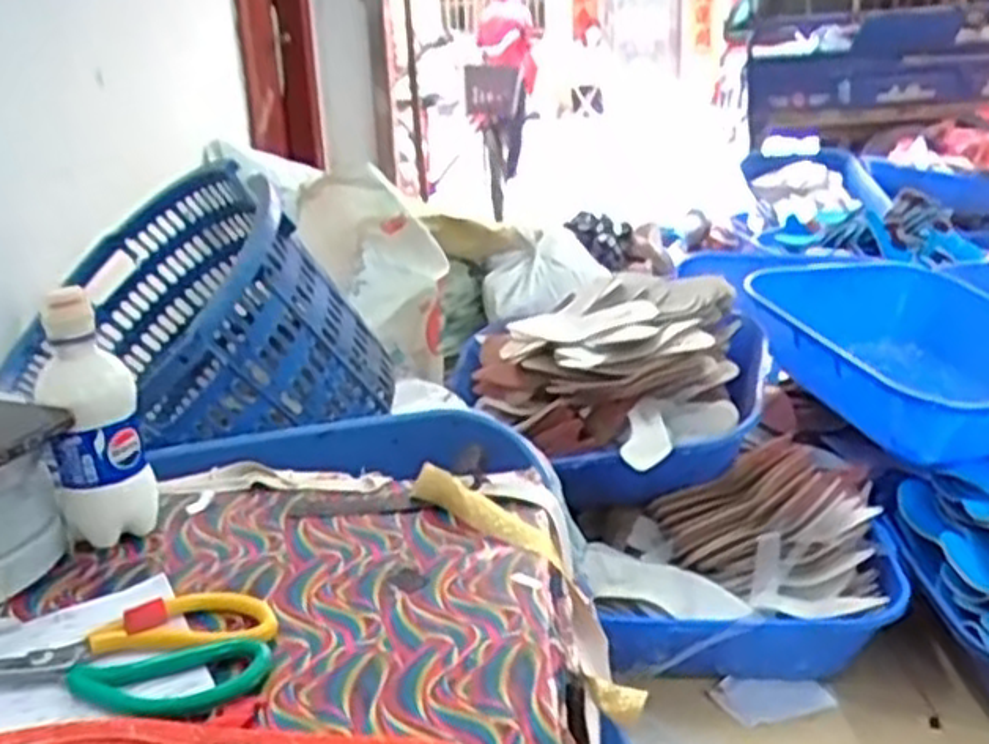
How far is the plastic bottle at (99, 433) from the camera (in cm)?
67.3
